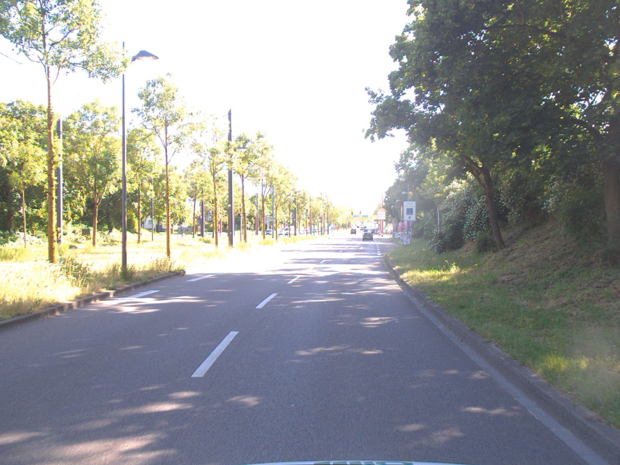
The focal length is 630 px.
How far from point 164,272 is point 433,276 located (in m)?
8.44

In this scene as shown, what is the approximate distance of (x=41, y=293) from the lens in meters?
11.7

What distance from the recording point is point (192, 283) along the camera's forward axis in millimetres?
18548

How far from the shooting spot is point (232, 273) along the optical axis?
22764 mm

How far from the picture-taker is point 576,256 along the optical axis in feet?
49.8

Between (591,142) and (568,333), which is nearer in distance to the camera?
(568,333)

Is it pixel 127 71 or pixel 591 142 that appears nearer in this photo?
pixel 591 142

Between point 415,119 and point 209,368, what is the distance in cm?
1754

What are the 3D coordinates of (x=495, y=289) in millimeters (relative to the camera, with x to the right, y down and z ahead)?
(3879, 1142, 12984)

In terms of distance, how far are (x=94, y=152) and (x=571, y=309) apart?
4271 cm

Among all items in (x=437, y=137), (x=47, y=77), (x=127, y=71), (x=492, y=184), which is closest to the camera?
(x=47, y=77)

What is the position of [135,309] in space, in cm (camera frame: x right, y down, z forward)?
(-342, 144, 1239)

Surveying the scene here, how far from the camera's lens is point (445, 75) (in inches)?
524

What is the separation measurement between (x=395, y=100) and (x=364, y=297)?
9.91 m

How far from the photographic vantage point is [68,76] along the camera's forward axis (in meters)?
14.9

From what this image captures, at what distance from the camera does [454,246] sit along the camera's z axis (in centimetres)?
3315

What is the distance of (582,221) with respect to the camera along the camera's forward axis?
13.9 m

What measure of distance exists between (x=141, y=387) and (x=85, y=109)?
40.8 meters

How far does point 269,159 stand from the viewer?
4288cm

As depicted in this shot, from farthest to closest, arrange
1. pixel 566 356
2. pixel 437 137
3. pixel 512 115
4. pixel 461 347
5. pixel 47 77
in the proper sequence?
1. pixel 437 137
2. pixel 47 77
3. pixel 512 115
4. pixel 461 347
5. pixel 566 356

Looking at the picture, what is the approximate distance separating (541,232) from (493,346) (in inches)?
614

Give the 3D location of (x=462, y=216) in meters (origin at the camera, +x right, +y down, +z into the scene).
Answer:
(8.06, -0.80, 32.74)

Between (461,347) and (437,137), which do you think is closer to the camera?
(461,347)
